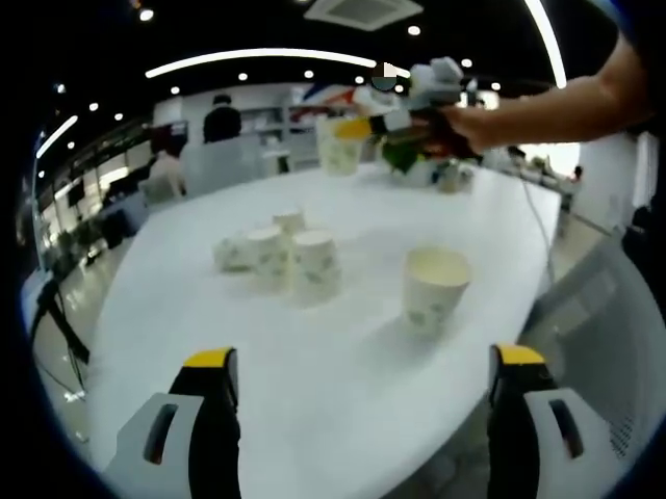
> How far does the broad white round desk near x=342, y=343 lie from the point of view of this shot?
Approximately 229 millimeters
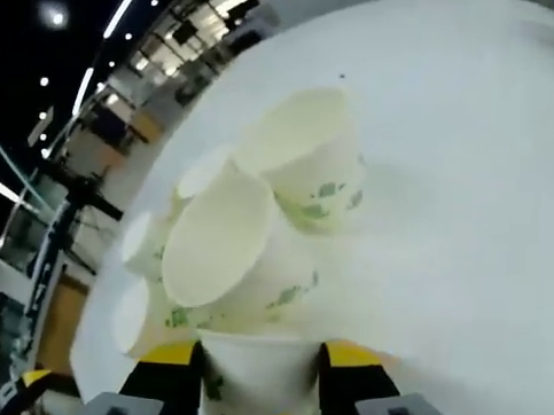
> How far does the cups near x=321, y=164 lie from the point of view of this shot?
Approximately 122 millimeters
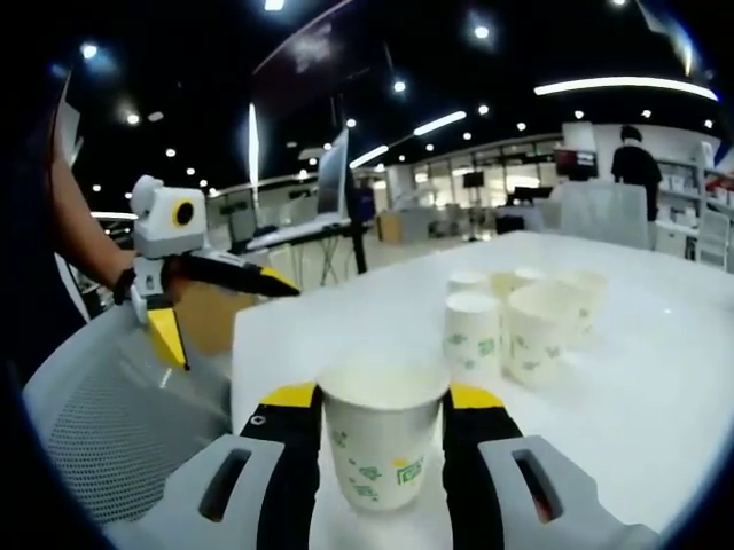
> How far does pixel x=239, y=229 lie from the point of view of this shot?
Approximately 5485 millimeters
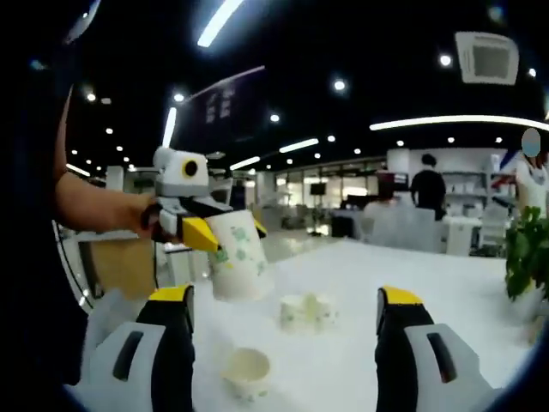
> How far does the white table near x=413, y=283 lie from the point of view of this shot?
Approximately 515 millimeters
